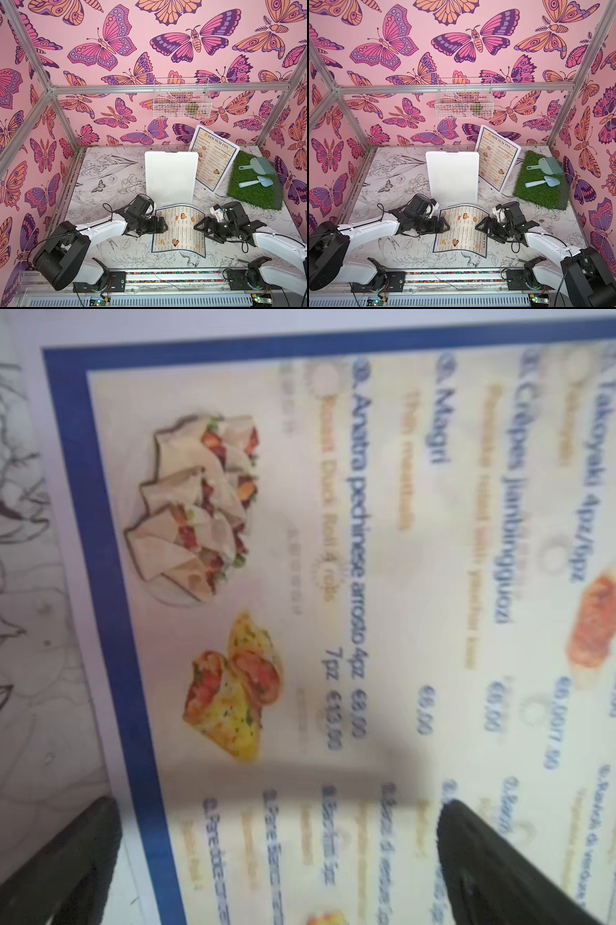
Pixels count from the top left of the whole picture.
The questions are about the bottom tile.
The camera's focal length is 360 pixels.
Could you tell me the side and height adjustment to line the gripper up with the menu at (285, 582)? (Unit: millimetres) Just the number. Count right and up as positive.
+1, +56

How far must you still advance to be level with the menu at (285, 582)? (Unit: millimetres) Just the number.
19

